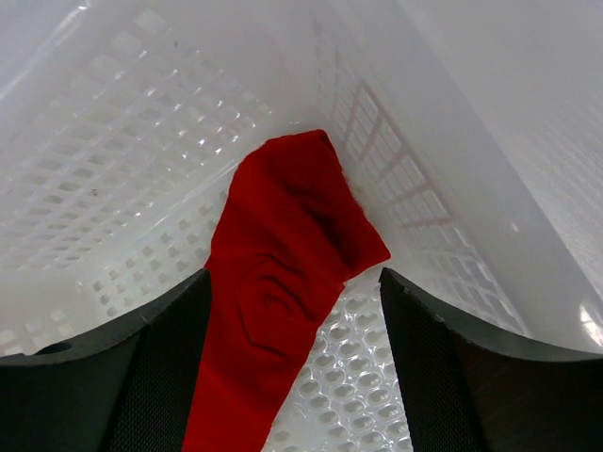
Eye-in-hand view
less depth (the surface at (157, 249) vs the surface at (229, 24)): The surface at (229, 24).
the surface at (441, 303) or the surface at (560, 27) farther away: The surface at (560, 27).
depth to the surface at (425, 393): 3.9in.
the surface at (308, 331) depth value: 7.3in.
